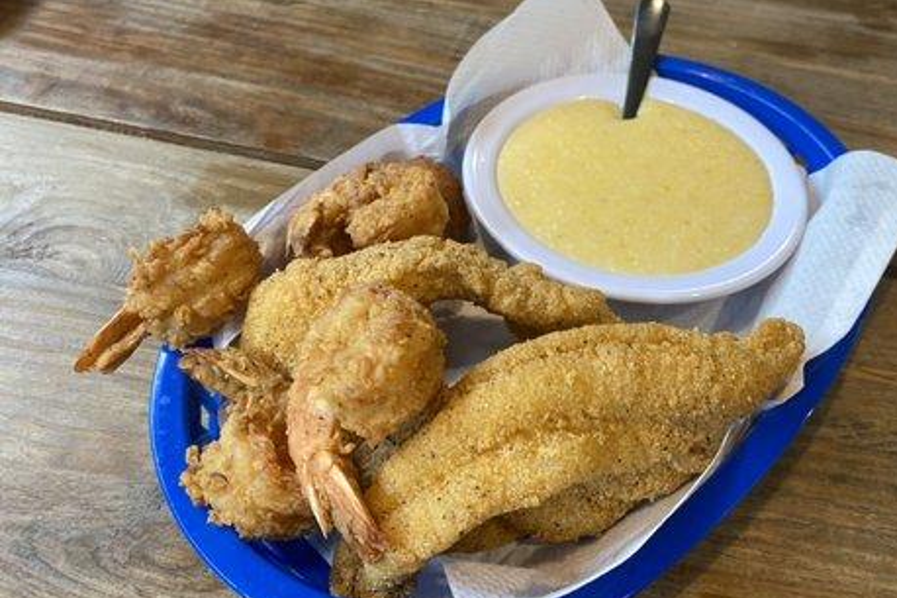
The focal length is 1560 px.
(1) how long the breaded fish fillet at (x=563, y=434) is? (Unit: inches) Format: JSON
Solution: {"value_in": 5.9}
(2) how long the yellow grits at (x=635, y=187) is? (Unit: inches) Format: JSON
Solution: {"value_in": 3.9}
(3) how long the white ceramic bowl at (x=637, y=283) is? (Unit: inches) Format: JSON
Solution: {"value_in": 4.8}
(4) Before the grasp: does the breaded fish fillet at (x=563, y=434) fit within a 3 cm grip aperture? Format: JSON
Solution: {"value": false}
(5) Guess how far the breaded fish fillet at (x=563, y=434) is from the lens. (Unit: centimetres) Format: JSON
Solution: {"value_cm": 44.6}
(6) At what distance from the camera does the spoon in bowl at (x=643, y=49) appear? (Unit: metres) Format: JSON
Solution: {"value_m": 0.603}
